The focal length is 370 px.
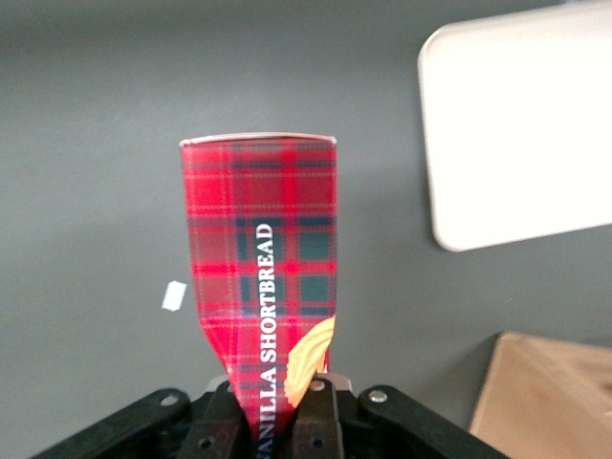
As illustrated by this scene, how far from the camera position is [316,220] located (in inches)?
3.84

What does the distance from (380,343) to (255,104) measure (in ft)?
1.152

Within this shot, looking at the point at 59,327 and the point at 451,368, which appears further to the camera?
the point at 451,368

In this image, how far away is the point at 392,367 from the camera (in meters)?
0.521

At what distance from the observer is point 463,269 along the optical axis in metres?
0.495

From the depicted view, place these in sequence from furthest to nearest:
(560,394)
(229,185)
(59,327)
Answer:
(59,327), (560,394), (229,185)

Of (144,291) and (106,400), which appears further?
(106,400)

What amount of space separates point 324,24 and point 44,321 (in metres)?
0.502

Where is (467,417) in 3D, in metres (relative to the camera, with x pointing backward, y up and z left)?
(-0.548, -0.272, -0.236)

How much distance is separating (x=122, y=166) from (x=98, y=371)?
0.907 ft

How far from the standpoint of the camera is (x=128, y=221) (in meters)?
0.451

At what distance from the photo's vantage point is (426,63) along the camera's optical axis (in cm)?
43.0

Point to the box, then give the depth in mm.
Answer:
[263, 276], 100 mm

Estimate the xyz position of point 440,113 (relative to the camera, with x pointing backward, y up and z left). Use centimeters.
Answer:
(-44.5, 14.6, -15.8)

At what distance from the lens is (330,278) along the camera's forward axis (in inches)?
3.96

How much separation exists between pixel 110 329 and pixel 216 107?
0.315 metres

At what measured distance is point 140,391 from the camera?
0.504 meters

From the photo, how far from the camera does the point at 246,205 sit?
0.097 metres
